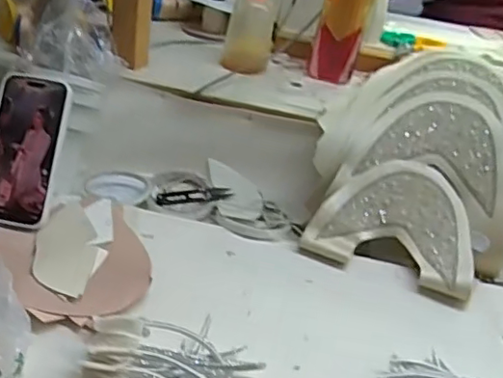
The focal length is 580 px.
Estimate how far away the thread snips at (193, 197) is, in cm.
74.1
